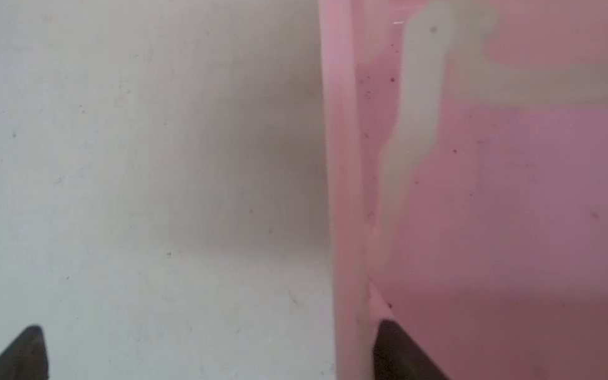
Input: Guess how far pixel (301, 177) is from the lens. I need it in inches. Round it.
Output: 7 inches
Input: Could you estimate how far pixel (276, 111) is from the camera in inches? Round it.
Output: 7 inches
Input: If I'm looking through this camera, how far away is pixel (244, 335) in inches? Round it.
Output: 6 inches
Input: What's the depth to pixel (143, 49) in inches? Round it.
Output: 7 inches
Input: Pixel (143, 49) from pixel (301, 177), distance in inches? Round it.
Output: 3 inches
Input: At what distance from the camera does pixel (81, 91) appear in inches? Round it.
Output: 7 inches
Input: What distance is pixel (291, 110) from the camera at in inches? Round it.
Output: 7 inches
